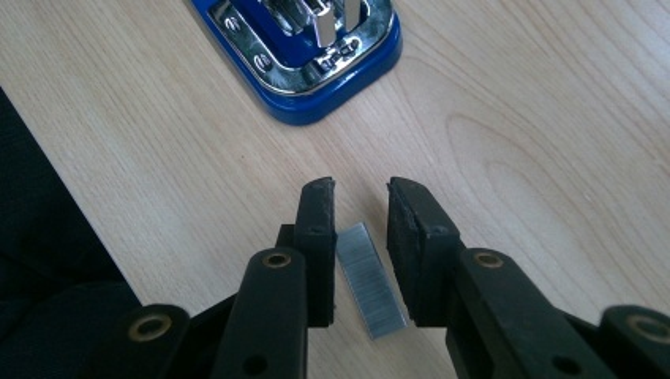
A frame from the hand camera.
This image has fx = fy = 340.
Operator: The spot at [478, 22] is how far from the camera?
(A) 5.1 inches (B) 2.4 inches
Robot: A
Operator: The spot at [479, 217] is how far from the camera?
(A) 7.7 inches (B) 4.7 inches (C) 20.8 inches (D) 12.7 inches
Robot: B
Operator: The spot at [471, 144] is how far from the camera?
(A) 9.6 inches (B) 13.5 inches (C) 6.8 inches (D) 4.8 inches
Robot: D
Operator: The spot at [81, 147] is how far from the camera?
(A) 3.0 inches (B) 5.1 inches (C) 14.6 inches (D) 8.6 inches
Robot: B
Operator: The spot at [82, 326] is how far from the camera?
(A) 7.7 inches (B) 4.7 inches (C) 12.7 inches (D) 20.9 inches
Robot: A
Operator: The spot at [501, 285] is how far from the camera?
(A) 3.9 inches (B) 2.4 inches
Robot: B
